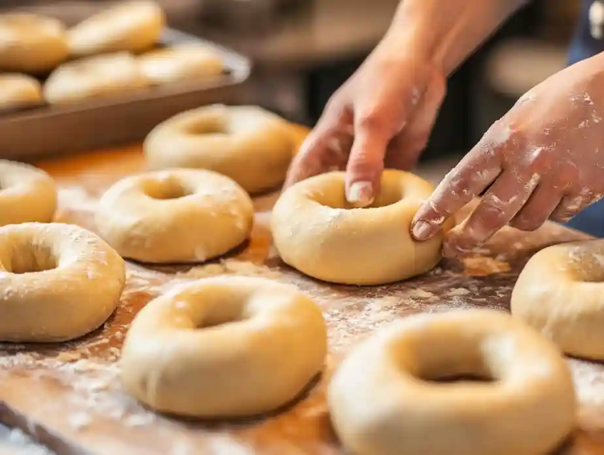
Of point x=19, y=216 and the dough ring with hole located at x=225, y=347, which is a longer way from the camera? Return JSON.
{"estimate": "point x=19, y=216"}

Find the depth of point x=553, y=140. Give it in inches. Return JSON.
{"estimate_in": 28.5}

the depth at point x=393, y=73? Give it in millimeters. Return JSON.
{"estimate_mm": 861}

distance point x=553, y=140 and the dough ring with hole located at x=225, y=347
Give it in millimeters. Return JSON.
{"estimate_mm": 216}

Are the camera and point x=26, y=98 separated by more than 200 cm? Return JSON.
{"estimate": false}

